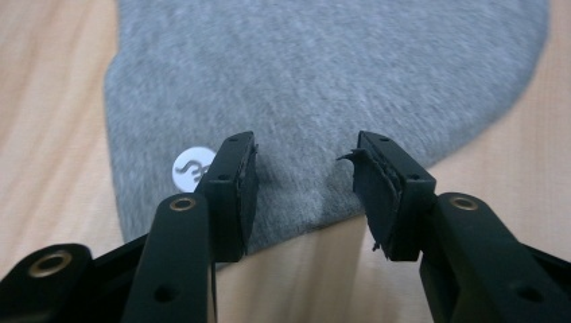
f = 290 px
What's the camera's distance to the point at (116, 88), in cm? 12.6 cm.
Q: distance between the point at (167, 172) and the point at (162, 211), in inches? 1.9 in.
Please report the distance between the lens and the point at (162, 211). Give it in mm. 67 mm.
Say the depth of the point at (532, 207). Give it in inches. 4.6 in.
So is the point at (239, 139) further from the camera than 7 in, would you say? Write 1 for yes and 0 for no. 0
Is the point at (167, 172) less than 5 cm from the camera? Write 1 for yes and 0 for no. 0
